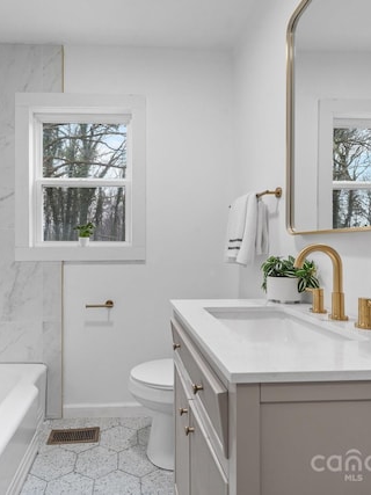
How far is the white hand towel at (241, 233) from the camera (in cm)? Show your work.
Opposite edges: (246, 193), (241, 264)
Actual size ≈ 35.6 cm
Size in the image = sqrt((246 - 241)^2 + (264 - 193)^2) = 71 px
Focal length ≈ 380 px
Depth = focal length * actual size / size in the image = 380 * 35.6 / 71 = 190.5 cm
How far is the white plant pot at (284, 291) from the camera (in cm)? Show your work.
Opposite edges: (266, 294), (301, 294)
Actual size ≈ 13.6 cm
Size in the image = 301 - 266 = 35 px
Depth = focal length * actual size / size in the image = 380 * 13.6 / 35 = 147.7 cm
